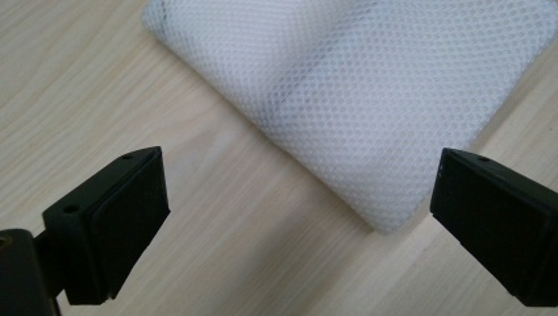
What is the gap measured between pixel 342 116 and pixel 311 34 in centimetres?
5.6

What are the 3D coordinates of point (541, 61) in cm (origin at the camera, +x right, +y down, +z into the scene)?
(16.3, -6.0, 17.7)

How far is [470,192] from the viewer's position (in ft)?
0.260

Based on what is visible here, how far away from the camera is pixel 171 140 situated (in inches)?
6.88

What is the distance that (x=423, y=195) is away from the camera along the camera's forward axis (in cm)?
14.5

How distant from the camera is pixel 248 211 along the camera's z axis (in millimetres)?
163

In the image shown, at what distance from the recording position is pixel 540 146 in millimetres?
164

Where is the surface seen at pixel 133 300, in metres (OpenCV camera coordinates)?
(-0.079, 0.078, 0.154)

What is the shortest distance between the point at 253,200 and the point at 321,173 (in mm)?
42

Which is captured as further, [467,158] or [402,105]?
[402,105]

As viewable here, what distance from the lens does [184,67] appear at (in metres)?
0.187

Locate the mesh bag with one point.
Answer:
(355, 99)

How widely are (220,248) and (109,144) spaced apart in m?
0.095

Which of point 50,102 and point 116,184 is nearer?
point 116,184

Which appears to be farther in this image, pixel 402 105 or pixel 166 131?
pixel 166 131

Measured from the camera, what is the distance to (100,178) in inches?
2.84

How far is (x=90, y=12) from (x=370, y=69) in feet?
0.646

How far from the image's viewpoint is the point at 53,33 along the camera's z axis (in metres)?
0.198
